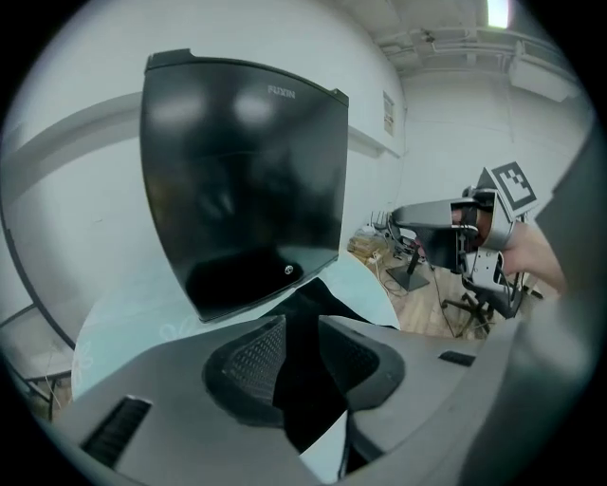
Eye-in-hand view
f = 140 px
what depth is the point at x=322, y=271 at Roughly 0.417 m from the viewpoint.
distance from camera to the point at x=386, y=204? 2.131 m or so.
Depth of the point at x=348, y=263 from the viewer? Estimated at 0.455 m.
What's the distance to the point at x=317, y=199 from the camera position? Roughly 0.299 m from the viewpoint.
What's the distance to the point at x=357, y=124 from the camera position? 1.005 m from the camera.
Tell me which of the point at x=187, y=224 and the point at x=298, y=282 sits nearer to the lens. The nearer one is the point at x=187, y=224.
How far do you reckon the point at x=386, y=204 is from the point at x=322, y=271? About 2.289 m.
